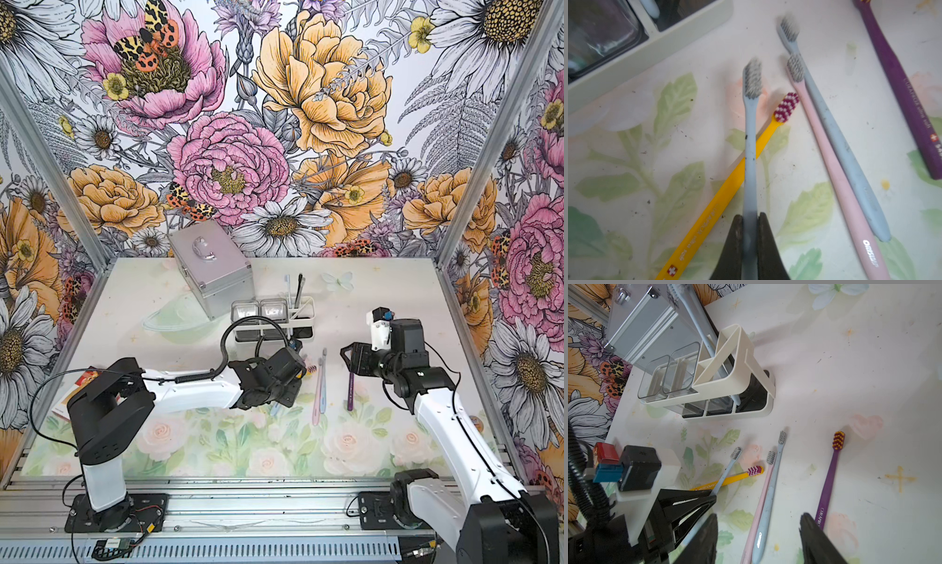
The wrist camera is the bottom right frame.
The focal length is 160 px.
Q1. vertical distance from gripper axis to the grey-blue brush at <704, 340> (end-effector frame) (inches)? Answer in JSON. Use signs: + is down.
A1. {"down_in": -3.8}

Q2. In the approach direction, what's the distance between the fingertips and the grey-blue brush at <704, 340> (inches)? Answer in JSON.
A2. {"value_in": 7.9}

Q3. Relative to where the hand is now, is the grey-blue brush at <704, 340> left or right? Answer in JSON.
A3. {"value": "left"}

